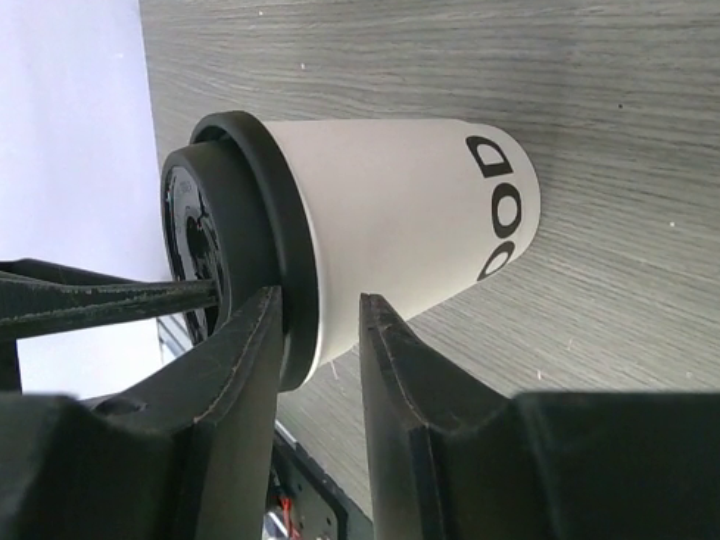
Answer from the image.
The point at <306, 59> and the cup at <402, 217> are 19 cm apart.
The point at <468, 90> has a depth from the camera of 23 cm.
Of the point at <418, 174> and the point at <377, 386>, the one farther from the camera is the point at <418, 174>.
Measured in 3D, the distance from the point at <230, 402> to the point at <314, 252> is 7 cm.
